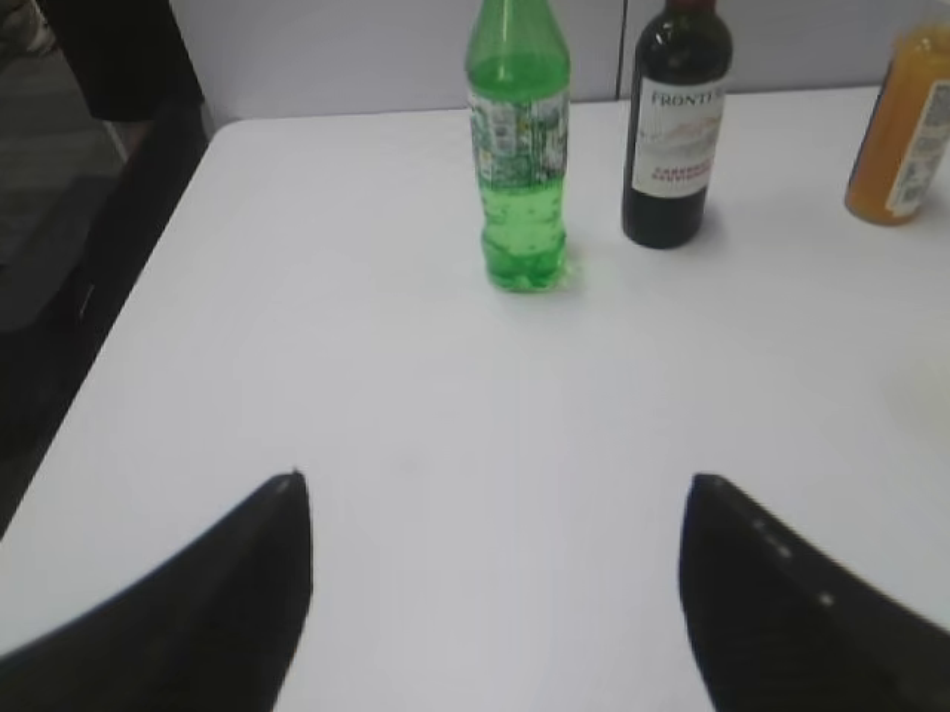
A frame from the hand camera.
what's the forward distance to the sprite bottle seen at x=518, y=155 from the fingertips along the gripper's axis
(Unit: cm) 34.7 cm
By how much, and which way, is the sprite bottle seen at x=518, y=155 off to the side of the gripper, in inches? right: 0.8 in
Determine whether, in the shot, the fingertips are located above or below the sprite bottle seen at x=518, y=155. below
